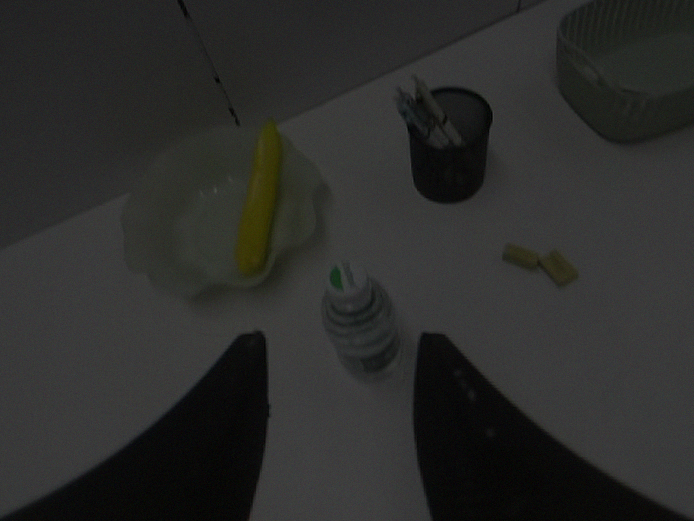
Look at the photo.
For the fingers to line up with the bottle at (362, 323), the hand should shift 23 mm to the right.
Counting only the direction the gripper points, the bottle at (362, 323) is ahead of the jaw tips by 270 mm.
